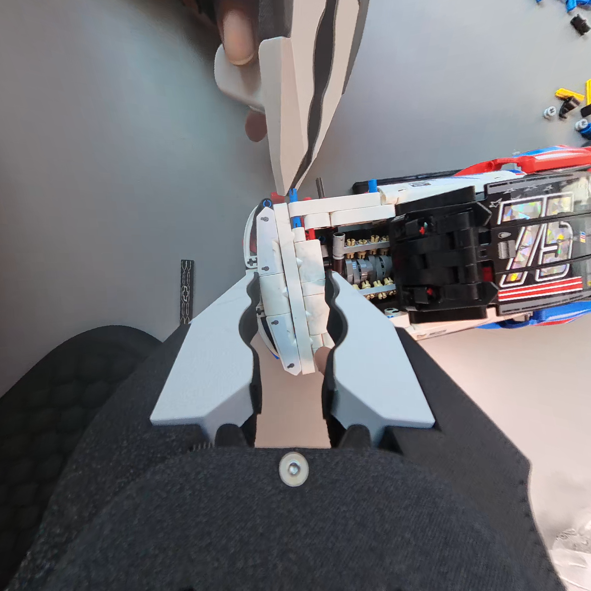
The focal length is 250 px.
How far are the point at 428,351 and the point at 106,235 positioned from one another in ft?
0.854

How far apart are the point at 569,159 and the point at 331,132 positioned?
14.6 cm

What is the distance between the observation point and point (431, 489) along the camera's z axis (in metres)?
0.047

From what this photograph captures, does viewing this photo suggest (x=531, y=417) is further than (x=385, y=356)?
Yes

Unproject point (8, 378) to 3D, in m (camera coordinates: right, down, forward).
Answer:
(-0.195, 0.056, 0.169)

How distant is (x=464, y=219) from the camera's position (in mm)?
122

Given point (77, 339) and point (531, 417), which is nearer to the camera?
point (77, 339)

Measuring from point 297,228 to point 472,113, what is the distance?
0.184 metres

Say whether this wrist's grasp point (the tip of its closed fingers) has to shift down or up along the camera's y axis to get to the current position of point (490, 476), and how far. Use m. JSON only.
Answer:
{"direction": "down", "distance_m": 0.053}

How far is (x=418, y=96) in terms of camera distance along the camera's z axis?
7.54 inches

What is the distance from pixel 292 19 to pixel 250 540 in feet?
0.519

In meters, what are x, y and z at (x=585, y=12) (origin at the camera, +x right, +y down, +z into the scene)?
(0.238, -0.232, 0.203)

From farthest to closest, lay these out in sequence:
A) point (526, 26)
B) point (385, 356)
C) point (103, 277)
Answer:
point (526, 26) > point (103, 277) > point (385, 356)

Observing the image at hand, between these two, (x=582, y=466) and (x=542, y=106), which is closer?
(x=542, y=106)

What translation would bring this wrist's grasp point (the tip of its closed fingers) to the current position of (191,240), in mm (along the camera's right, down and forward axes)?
(-75, -25, 26)

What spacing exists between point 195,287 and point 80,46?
171mm

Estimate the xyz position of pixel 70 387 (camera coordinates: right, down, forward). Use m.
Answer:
(-0.143, 0.058, 0.157)

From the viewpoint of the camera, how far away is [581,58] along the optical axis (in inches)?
8.12

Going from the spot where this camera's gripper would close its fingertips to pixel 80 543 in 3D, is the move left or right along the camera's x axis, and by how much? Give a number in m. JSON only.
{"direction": "left", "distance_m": 0.036}

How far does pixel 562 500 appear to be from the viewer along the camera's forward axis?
0.236 meters

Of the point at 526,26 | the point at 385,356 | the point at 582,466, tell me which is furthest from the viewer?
the point at 582,466

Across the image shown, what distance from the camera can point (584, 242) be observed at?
13.5 centimetres

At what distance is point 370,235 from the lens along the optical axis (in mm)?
163

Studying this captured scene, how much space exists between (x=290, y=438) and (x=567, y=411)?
258 millimetres

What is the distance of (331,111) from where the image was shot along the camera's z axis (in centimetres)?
14.0

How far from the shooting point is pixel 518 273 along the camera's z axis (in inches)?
5.27

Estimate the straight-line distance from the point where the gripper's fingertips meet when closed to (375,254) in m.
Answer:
0.055
